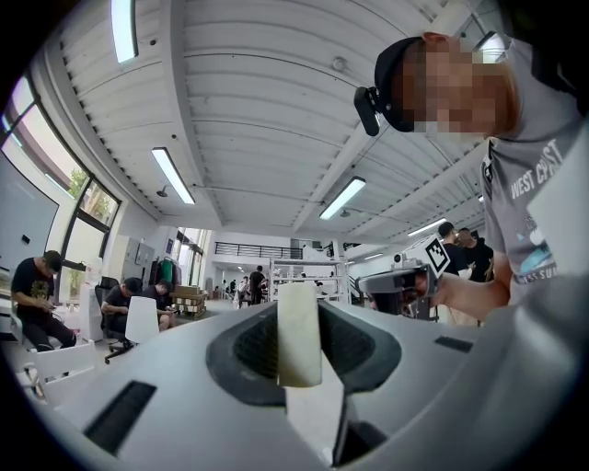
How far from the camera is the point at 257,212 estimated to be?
10.470 ft

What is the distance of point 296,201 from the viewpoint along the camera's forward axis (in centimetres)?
281.0

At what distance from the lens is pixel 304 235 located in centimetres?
407.1

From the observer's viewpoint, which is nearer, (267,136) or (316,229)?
(267,136)

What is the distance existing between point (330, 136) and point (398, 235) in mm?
4738

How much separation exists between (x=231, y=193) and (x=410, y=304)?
2884 millimetres

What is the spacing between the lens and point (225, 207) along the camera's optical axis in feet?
9.654

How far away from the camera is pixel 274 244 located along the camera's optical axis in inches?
228.31

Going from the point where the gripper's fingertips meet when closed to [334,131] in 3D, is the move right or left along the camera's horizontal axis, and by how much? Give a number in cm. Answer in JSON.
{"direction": "right", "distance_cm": 43.2}

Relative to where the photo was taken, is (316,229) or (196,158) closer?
(196,158)

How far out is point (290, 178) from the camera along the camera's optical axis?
2.193 m

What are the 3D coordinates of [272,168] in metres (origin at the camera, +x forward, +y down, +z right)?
(1.975, -0.998, -0.368)

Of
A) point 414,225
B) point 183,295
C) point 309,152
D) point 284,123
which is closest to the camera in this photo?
point 284,123

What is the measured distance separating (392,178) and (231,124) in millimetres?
2554

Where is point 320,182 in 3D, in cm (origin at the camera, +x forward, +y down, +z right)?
(224.1, -87.6, 39.6)

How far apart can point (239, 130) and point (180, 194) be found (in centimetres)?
139.1

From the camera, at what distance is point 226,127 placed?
127.6 centimetres

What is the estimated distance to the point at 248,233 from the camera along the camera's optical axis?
11.990ft

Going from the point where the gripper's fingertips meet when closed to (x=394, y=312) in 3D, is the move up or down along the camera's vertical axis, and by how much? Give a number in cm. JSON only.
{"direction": "down", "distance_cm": 10.8}

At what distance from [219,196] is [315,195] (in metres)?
1.893

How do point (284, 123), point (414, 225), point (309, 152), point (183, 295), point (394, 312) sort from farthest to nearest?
point (414, 225)
point (183, 295)
point (309, 152)
point (284, 123)
point (394, 312)

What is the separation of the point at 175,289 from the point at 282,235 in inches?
132.90

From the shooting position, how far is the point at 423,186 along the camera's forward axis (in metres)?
2.111

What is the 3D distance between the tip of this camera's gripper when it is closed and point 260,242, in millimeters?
5826

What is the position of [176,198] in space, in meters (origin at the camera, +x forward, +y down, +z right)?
(2.430, -0.796, -2.648)

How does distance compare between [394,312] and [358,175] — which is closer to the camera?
[394,312]

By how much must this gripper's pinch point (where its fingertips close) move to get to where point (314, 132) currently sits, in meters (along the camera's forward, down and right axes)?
(1.301, -1.260, 0.193)
